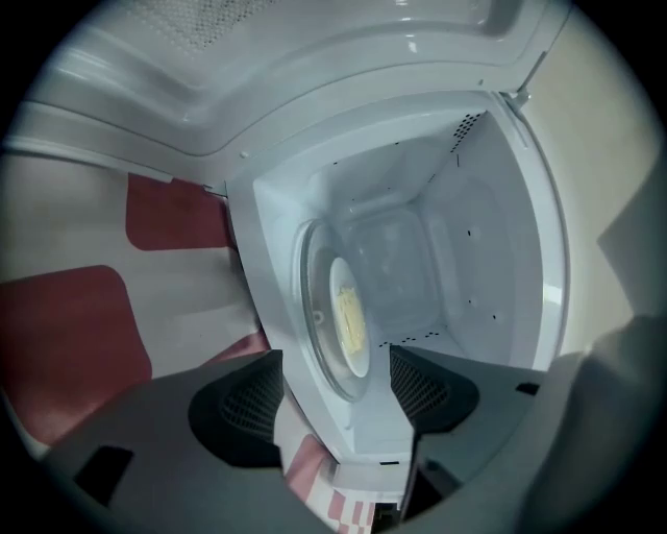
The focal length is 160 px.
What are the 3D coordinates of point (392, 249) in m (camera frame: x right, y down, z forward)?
(0.121, -0.045, 0.321)

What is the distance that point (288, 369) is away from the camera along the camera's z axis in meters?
0.11

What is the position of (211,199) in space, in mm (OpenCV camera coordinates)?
(-104, -60, 105)

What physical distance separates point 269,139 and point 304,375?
0.17 meters

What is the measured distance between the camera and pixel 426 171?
161mm

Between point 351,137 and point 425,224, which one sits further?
point 425,224

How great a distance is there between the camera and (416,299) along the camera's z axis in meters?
0.32

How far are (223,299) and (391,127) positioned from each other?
168 millimetres

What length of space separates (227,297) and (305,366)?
80 millimetres

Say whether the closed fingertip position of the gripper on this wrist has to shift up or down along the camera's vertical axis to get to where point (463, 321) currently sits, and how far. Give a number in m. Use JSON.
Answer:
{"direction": "down", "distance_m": 0.036}

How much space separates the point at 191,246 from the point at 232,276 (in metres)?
0.04

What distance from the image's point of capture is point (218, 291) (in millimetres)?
101

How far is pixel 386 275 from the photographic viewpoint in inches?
13.06

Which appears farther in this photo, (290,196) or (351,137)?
(290,196)

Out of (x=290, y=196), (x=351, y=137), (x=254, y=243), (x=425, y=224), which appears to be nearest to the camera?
(x=351, y=137)

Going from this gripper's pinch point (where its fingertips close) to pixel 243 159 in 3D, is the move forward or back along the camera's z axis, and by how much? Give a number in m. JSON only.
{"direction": "back", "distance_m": 0.031}

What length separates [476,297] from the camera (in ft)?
0.60

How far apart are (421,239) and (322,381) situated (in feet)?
1.01

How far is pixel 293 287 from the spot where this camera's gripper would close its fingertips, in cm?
5.7

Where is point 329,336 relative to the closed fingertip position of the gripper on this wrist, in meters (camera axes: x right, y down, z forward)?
(-0.013, 0.007, 0.029)

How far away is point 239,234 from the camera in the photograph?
0.343 ft

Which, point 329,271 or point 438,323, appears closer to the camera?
point 329,271

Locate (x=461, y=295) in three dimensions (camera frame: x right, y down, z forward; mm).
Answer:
(215, 43, 226)

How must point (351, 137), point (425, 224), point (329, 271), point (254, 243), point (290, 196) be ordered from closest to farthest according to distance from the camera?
1. point (351, 137)
2. point (254, 243)
3. point (290, 196)
4. point (329, 271)
5. point (425, 224)

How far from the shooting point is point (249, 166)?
3.40 inches

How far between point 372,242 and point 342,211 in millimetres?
100

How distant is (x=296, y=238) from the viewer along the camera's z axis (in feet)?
0.45
